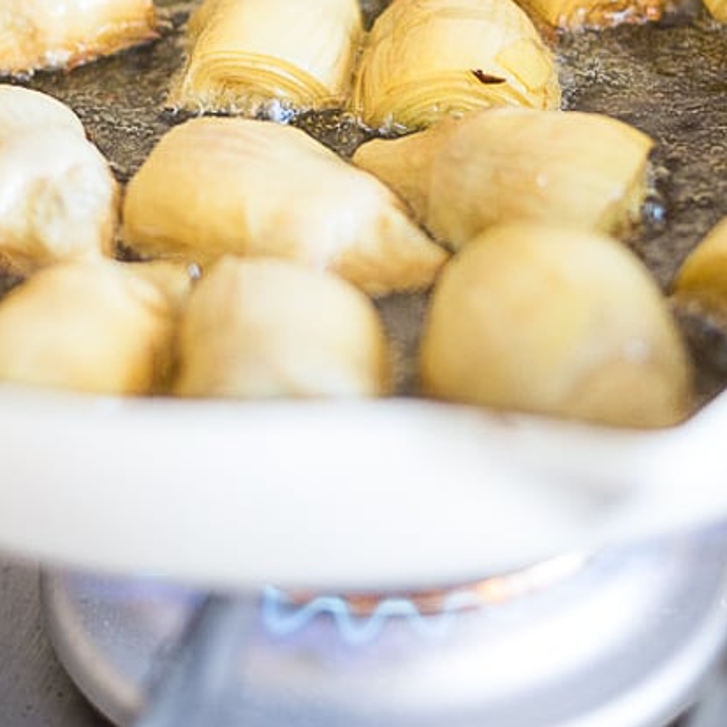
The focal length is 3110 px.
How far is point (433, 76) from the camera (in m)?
0.496
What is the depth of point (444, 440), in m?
0.365
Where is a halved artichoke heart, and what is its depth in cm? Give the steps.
Position in the image: (273, 206)
Edges: (132, 176), (442, 249)
Size in pixels = √((442 − 132)² + (249 − 176)²) = 318 px
Actual size ≈ 4.7 cm
Depth = focal length × actual size / size in pixels = 3110 × 4.7 / 318 = 46.0 cm
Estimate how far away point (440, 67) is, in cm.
49.5
